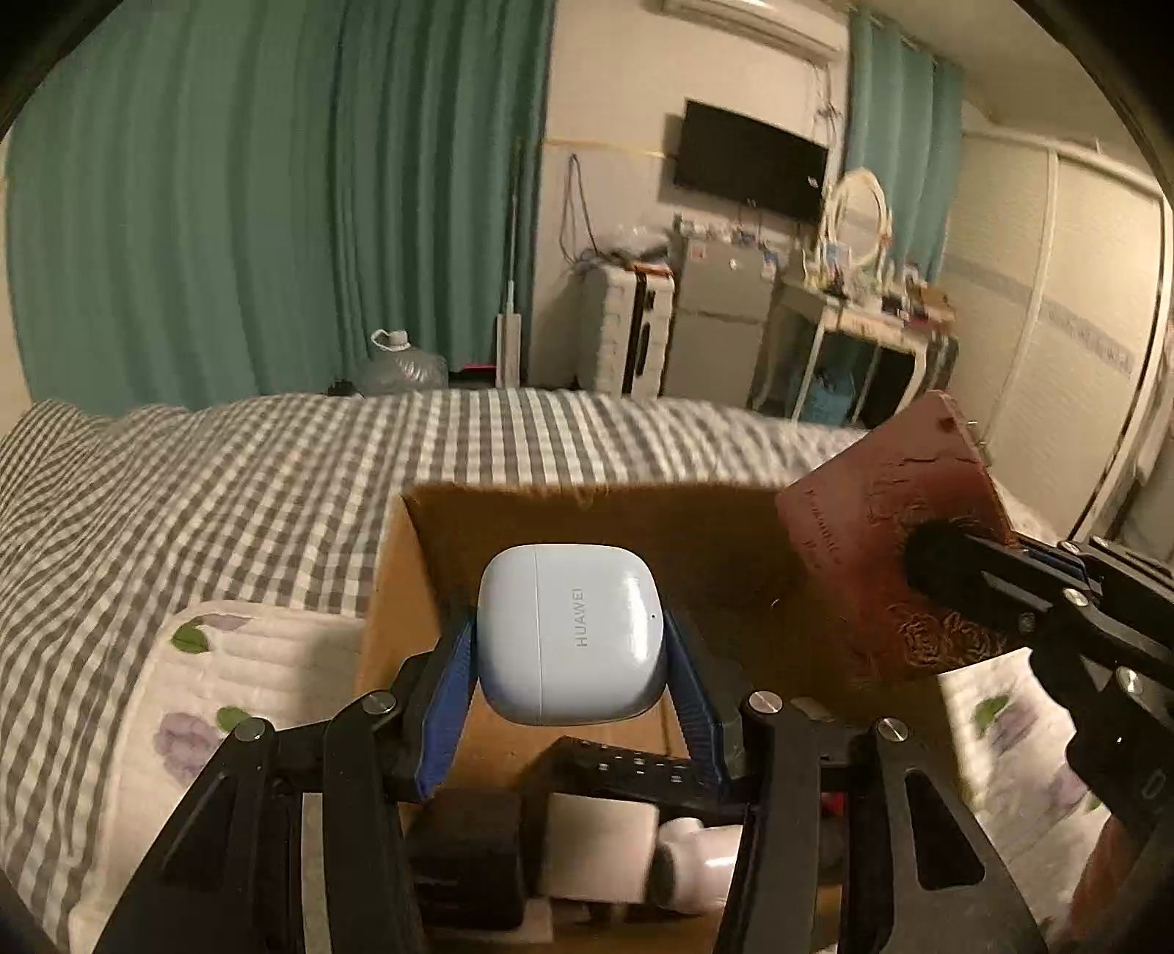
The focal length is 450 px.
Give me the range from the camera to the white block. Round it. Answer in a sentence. That's 15 centimeters.
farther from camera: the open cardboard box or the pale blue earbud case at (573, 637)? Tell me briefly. The open cardboard box, I'd say.
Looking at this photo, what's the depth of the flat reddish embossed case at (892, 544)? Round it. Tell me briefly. Around 10 centimeters.
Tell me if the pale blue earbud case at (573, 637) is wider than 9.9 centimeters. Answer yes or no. no
